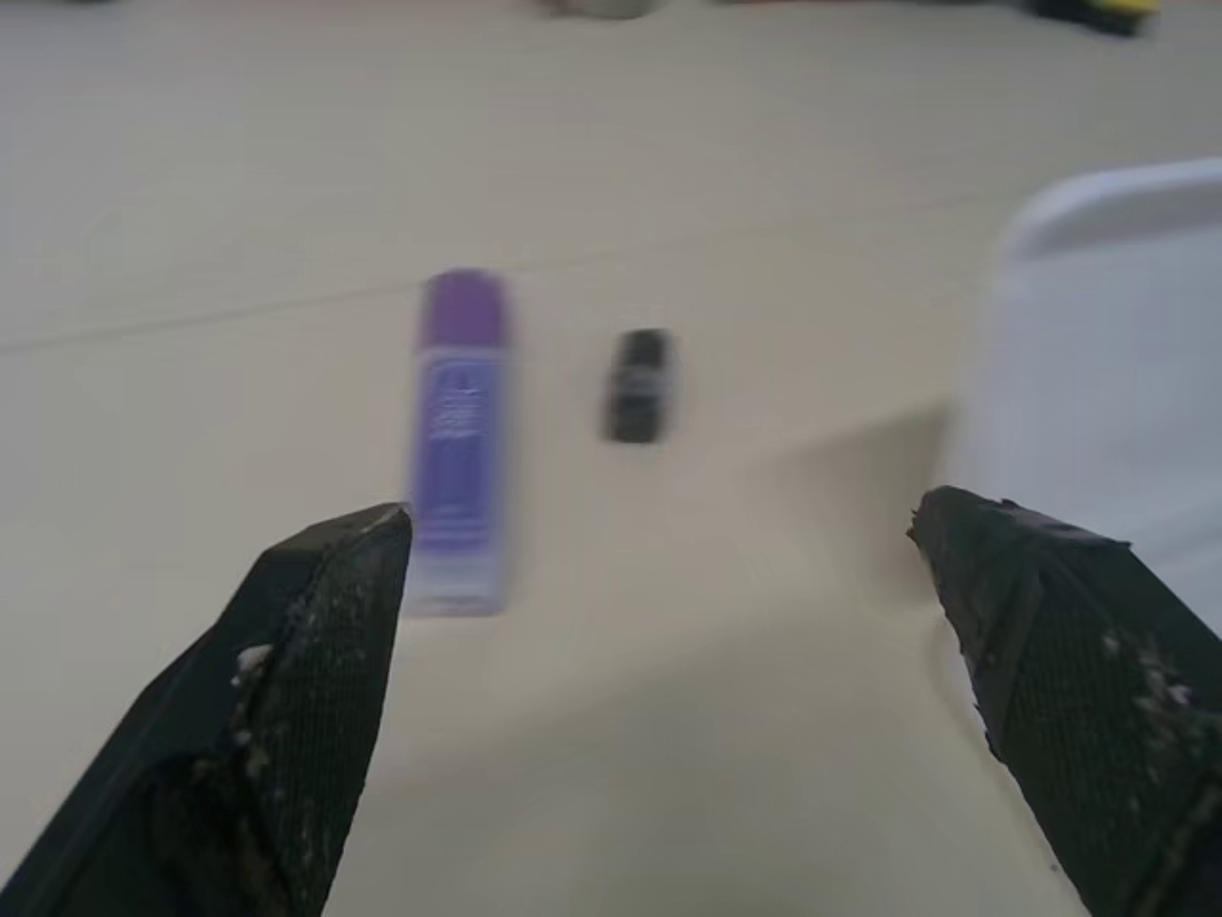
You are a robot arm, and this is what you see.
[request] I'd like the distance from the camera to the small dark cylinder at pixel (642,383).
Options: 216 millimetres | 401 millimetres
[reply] 216 millimetres
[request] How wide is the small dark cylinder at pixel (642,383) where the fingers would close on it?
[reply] 17 millimetres.
